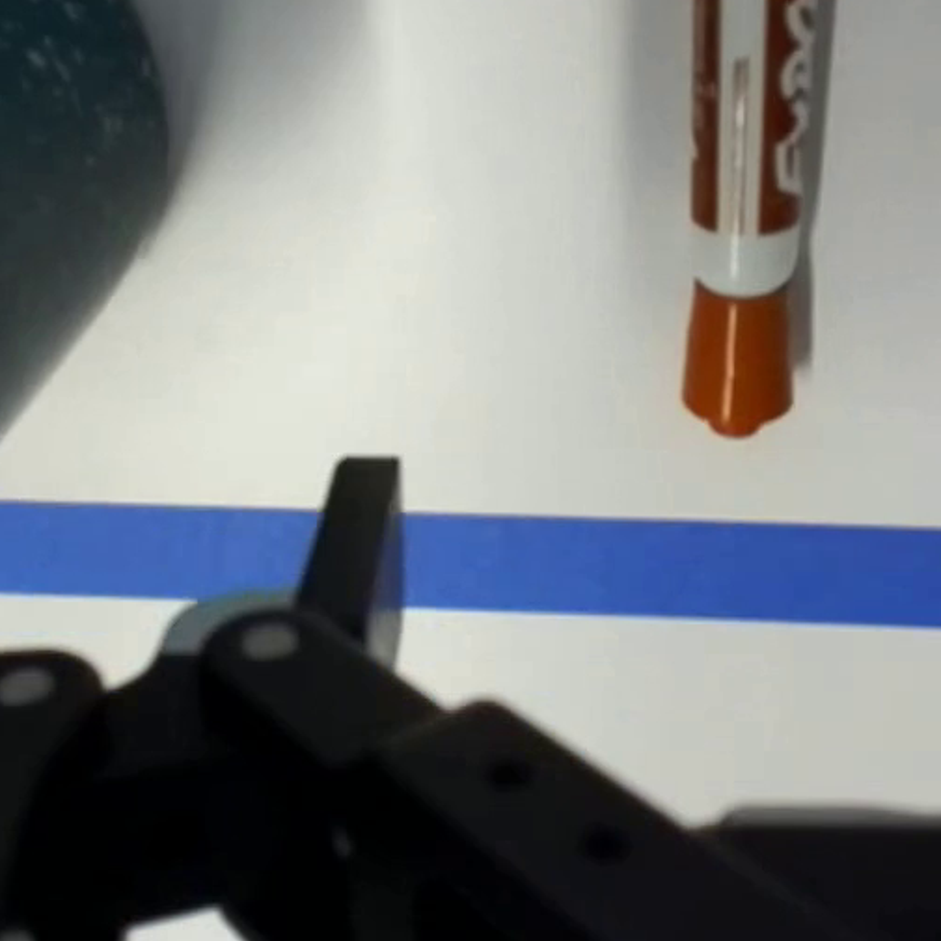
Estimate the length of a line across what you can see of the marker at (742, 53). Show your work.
Real span ~ 1.8 cm
Endpoints: (693, 51), (814, 58)
Apparent span = sqrt((814 - 693)**2 + (58 - 51)**2) = 121 px
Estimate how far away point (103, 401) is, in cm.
25.3
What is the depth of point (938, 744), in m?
0.27
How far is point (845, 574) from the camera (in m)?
0.26
